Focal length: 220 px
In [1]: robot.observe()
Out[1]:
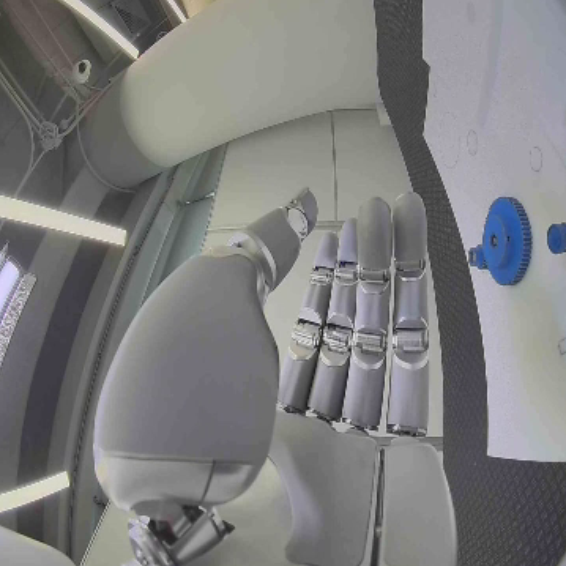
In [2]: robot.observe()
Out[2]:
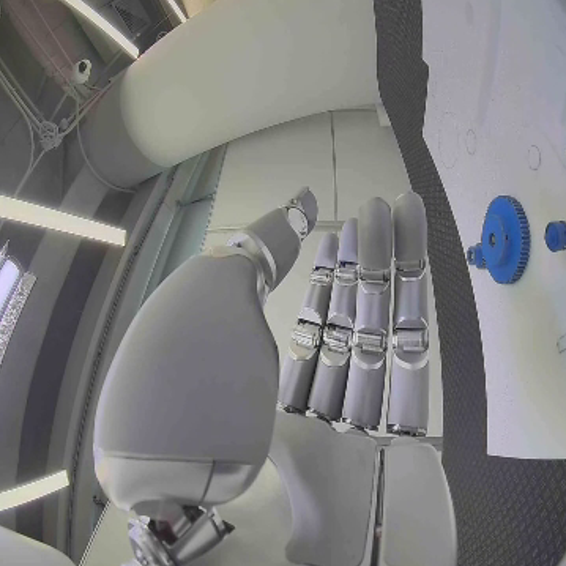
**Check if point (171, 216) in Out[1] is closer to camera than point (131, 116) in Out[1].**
Nope.

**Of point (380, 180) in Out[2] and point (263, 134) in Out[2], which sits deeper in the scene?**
Point (263, 134) in Out[2] is the more distant one.

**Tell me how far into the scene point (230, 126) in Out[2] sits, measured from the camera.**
Approximately 134.3 centimeters.

